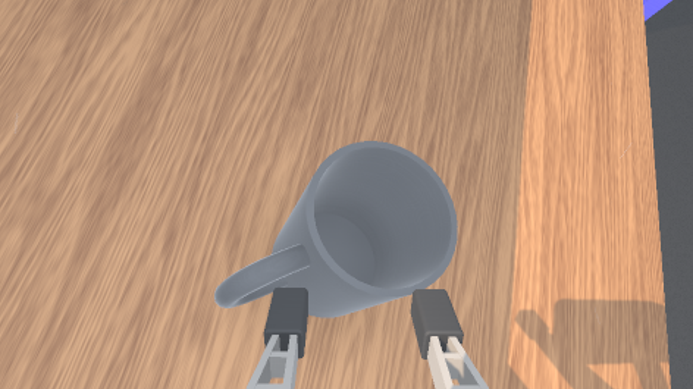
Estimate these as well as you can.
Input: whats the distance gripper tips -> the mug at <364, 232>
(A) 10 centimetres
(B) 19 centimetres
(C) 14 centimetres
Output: C
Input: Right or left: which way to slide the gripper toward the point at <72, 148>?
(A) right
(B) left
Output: B
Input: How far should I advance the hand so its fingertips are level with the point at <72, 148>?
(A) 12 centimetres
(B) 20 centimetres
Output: A
